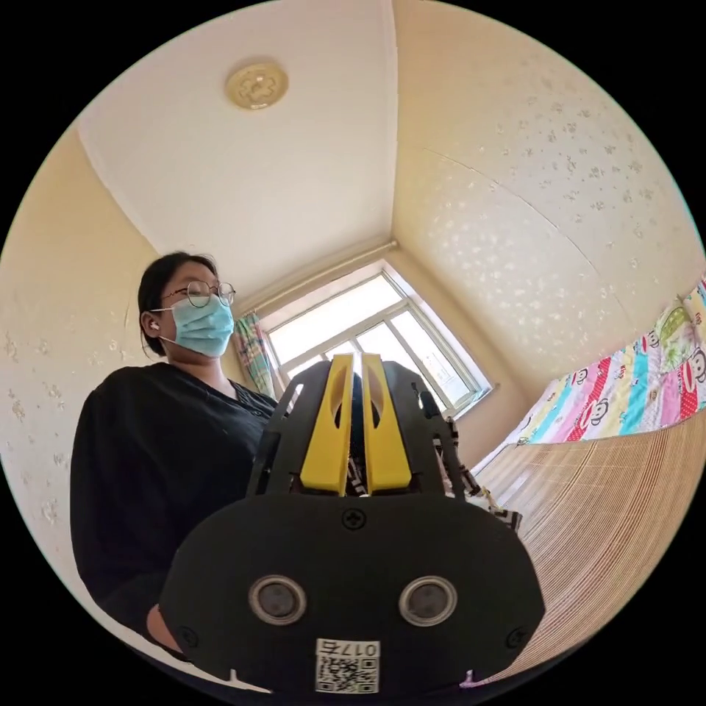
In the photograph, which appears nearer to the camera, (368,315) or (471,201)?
(471,201)

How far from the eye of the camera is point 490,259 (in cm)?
120.1

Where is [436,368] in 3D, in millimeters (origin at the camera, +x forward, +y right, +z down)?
(1899, 791, 70)

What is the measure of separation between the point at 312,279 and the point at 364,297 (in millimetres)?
606

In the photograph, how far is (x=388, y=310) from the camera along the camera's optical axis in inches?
83.03

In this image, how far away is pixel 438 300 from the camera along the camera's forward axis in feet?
6.04

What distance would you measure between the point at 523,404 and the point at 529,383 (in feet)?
0.69

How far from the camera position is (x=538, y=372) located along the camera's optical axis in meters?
1.26

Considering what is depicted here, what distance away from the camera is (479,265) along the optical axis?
1327mm

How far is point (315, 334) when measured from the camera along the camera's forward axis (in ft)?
7.17

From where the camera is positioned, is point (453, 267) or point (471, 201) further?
point (453, 267)

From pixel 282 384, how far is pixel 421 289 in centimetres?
164.7

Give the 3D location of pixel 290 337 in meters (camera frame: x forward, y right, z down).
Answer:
(2.213, -0.703, -0.251)

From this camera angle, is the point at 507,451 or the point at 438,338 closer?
the point at 507,451

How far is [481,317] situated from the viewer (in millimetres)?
1614

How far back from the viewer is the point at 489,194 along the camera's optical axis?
0.87 m

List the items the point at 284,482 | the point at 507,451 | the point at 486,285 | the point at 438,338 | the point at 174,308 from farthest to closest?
the point at 438,338 > the point at 486,285 > the point at 507,451 > the point at 174,308 > the point at 284,482

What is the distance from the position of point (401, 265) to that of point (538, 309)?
1.41 metres

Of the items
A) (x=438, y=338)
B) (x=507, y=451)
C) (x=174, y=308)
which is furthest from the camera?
(x=438, y=338)

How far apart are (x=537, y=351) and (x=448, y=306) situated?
0.90 m

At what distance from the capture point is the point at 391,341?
2.04m

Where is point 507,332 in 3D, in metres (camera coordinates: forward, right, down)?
(1.422, 1.253, -0.228)

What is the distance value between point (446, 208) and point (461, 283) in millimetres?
652
